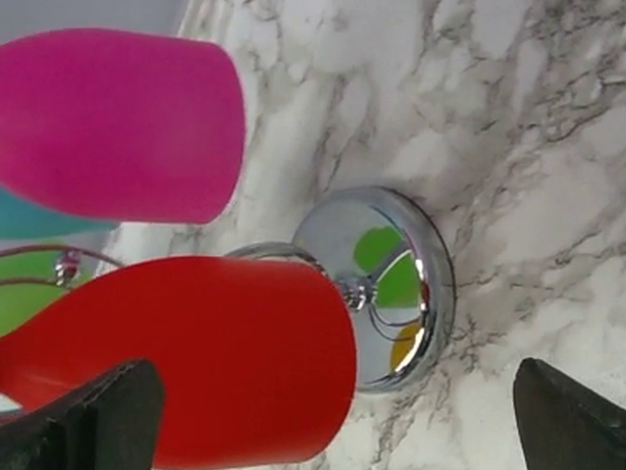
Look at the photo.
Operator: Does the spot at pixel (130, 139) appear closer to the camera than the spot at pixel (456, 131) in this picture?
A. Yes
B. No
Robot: A
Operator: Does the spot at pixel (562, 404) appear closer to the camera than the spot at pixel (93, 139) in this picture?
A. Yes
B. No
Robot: A
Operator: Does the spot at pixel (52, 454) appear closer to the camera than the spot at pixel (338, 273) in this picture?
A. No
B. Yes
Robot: B
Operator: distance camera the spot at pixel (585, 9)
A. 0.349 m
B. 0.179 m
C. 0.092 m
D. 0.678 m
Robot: A
